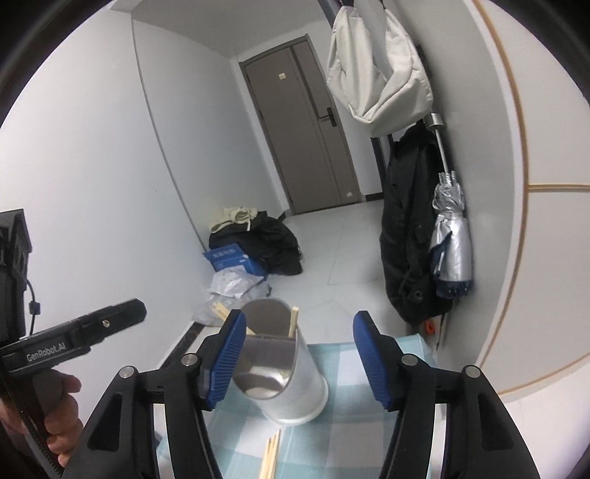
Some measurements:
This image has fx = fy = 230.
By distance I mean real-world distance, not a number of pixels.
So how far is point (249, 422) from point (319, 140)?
That's roughly 2.430 m.
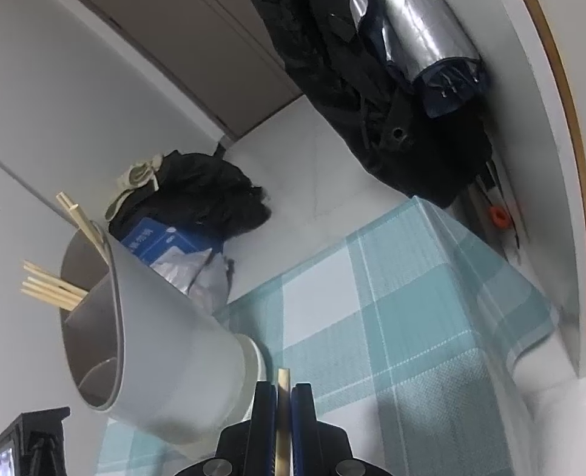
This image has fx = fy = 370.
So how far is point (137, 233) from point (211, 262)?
That's roughly 0.304 m.
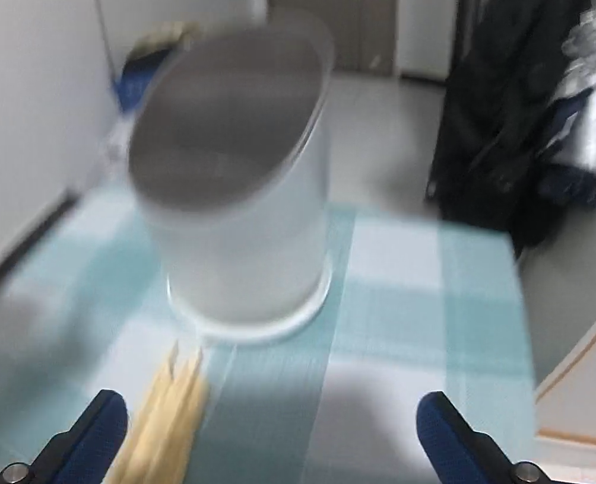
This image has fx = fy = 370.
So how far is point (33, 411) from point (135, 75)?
That's roughly 1.249 m.
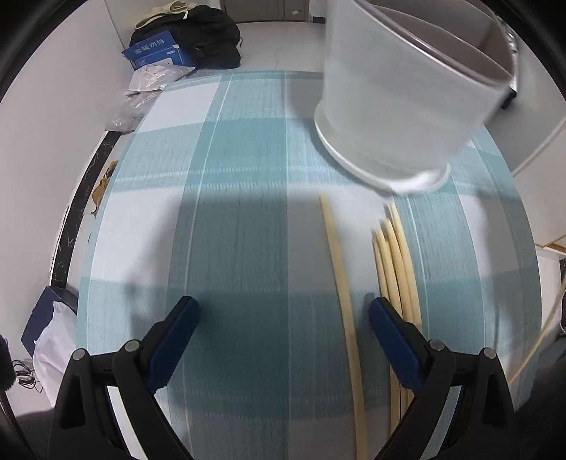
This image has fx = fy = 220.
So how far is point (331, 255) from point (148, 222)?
That's roughly 0.124 m.
